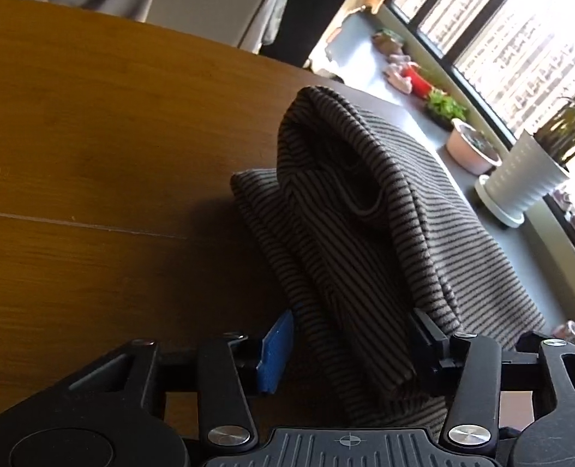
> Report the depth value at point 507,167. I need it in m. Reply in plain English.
Roughly 1.7 metres.
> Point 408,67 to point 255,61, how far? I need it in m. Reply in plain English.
About 2.4 metres.
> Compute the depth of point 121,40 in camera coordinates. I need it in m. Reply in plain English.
Point 121,40 sits about 0.3 metres away.
